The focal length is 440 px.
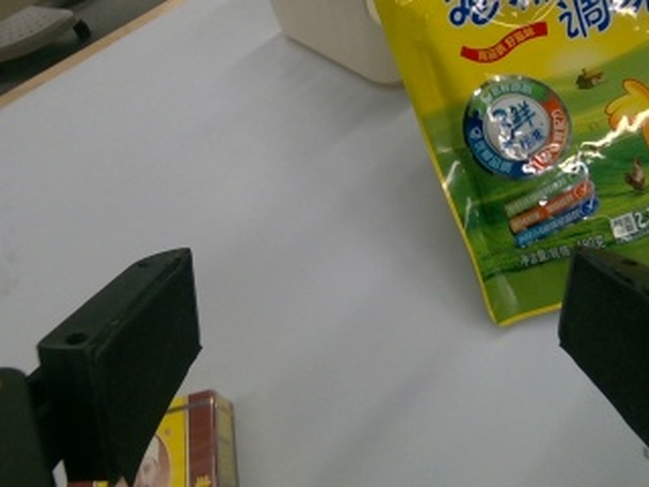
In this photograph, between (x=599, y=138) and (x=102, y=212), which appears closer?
(x=599, y=138)

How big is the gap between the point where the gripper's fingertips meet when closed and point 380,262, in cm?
11.3

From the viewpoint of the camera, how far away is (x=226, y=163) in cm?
28.4

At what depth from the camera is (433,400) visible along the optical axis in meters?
0.185

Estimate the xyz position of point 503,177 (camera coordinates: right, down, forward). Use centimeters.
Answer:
(7.3, -2.7, 17.8)

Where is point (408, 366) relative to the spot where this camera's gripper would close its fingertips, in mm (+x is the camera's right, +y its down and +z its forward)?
(25, 47, 81)

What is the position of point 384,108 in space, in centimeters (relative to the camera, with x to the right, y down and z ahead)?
(3.9, -8.8, 28.5)

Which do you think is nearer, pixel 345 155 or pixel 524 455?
pixel 524 455

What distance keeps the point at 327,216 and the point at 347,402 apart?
0.333ft

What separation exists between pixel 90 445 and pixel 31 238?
261 millimetres

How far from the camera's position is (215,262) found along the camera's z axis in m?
0.243

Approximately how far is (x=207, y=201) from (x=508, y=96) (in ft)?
0.576

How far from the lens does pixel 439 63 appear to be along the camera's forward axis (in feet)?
0.579

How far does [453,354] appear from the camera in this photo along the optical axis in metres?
0.194

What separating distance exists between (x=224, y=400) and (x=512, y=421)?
0.394 feet

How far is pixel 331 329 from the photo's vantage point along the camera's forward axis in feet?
0.689

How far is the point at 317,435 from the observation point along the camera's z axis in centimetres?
18.5

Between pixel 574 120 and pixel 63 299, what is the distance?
0.269 m

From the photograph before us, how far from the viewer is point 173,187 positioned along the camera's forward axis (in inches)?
11.03

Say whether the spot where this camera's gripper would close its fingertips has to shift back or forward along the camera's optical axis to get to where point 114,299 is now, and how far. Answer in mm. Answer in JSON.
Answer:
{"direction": "back", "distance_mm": 37}

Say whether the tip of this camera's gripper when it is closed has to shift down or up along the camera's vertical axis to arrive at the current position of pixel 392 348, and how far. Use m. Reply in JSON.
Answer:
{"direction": "down", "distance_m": 0.040}

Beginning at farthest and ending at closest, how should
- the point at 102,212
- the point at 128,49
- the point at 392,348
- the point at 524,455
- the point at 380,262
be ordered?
1. the point at 128,49
2. the point at 102,212
3. the point at 380,262
4. the point at 392,348
5. the point at 524,455

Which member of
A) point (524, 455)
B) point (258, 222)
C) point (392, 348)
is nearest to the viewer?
point (524, 455)

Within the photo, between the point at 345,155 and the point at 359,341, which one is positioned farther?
the point at 345,155

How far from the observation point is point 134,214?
274 mm

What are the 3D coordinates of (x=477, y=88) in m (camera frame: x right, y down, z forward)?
(0.062, -0.063, 0.176)

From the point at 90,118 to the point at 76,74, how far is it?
0.069 m
